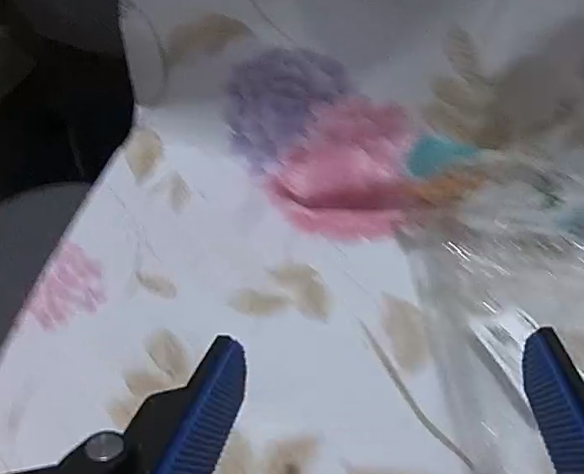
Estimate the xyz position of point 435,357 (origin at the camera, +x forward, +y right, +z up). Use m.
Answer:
(0.228, 0.064, -0.056)

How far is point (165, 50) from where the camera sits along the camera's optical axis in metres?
0.300

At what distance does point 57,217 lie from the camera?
0.303m

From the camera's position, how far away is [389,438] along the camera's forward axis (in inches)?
7.82

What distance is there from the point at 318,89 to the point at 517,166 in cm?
13.2

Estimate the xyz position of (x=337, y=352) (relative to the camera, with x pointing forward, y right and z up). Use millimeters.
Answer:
(236, 20, -53)

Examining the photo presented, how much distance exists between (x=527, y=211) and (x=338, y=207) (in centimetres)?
12.4

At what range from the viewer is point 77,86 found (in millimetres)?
347

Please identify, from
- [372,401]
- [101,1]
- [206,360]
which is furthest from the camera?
[101,1]

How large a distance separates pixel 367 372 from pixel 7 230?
0.762 feet

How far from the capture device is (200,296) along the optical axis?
264 millimetres

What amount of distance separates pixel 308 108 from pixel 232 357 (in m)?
0.220

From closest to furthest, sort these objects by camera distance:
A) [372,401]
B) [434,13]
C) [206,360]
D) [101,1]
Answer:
[206,360] → [372,401] → [434,13] → [101,1]

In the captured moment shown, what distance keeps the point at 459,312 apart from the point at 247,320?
0.343 feet

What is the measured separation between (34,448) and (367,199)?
0.229m

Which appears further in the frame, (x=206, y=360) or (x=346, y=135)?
(x=346, y=135)

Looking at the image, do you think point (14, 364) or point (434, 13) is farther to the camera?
point (434, 13)

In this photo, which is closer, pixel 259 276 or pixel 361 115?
pixel 259 276

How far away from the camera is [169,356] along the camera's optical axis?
23.6cm

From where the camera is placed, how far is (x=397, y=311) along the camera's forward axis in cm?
25.1

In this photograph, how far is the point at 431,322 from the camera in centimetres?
24.4

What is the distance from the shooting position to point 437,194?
1.015 feet

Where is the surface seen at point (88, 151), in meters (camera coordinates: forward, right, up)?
(0.371, -0.156, 0.063)
